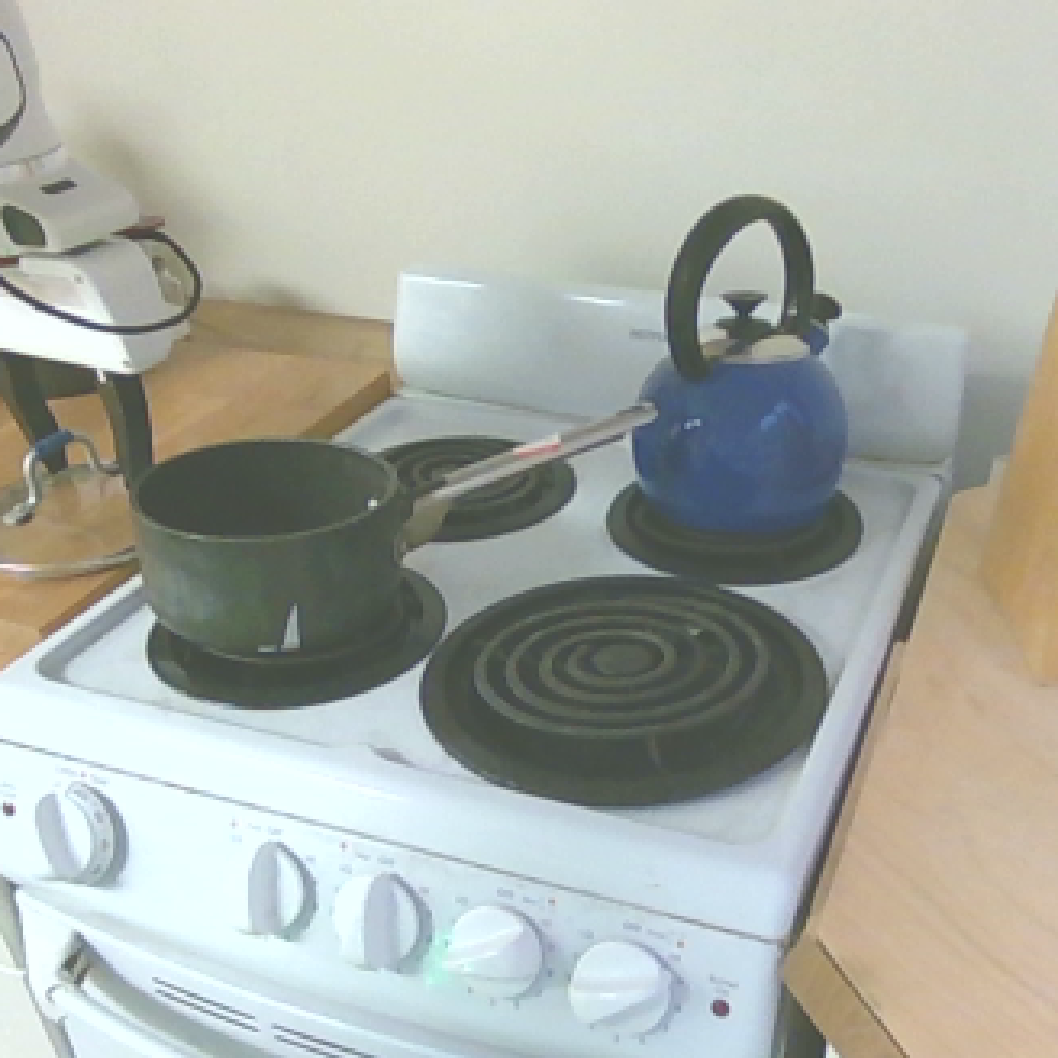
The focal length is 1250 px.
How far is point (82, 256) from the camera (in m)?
0.74
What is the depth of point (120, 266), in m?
0.75
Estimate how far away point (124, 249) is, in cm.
75.4
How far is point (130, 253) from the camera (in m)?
0.76
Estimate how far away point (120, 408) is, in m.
0.81
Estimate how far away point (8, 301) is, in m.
0.80
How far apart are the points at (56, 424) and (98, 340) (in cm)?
14.2
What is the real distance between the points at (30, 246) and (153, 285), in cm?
7.0
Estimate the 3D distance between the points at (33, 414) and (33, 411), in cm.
0.2
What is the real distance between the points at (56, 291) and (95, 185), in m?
0.07
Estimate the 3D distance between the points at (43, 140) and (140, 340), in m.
0.13
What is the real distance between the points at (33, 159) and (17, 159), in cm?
1.0
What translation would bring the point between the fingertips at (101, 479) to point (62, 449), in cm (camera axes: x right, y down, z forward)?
-3.4, -2.3, 1.4
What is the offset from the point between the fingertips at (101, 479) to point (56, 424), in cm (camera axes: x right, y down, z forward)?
-3.4, -4.0, 0.5
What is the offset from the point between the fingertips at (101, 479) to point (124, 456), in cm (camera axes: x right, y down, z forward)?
3.5, -0.8, -4.7
